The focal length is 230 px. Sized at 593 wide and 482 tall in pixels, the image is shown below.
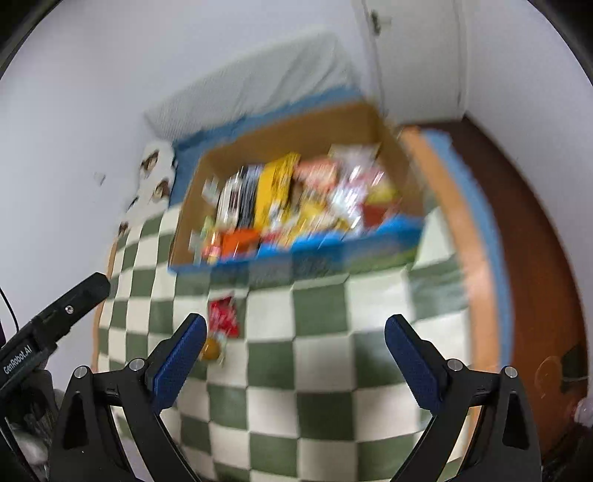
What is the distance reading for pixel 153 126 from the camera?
1392 mm

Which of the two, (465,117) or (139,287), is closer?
(139,287)

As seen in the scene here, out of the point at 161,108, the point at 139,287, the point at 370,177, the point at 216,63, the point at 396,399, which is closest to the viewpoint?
the point at 396,399

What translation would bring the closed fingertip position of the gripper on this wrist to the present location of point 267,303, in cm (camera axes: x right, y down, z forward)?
(-4.2, 4.2, 20.4)

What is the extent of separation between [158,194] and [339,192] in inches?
48.07

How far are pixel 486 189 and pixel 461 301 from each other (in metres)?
1.469

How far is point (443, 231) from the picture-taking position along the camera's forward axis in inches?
10.79

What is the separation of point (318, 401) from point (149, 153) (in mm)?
1691

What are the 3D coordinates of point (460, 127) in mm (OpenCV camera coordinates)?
(1470, -1098, 1402)

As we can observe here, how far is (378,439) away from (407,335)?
0.237 m

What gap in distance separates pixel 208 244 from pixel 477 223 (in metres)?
0.425

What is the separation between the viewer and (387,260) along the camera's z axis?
0.844 feet

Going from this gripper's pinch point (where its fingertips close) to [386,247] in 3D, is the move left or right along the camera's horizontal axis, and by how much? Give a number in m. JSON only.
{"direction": "right", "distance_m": 0.093}

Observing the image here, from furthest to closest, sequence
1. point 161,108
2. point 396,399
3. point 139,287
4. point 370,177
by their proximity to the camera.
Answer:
point 161,108 > point 139,287 > point 370,177 > point 396,399

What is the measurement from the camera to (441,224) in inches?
10.98

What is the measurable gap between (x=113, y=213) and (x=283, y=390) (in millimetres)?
1386

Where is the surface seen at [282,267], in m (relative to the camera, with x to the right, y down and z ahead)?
(-0.015, 0.019, 0.269)

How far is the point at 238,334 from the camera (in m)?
0.330

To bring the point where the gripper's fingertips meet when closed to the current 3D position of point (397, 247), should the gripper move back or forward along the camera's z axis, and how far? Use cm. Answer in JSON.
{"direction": "forward", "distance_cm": 9.6}

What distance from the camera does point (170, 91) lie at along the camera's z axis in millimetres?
1203

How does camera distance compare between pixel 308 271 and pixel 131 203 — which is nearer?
pixel 308 271

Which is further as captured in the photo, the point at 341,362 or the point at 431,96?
the point at 431,96

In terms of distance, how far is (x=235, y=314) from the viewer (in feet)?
1.130

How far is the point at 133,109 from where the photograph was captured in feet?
3.771

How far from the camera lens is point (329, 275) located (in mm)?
296

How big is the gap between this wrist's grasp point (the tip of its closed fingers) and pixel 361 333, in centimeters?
17.3

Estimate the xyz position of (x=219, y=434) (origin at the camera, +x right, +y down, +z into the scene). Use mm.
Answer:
(-121, 295, 265)
